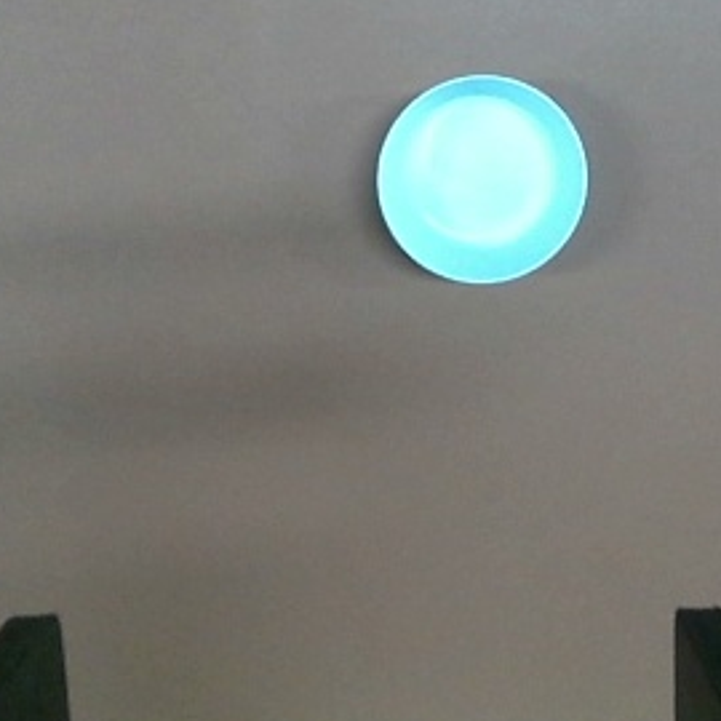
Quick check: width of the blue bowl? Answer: It measures about 0.124 m.
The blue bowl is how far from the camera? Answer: Approximately 0.620 m.
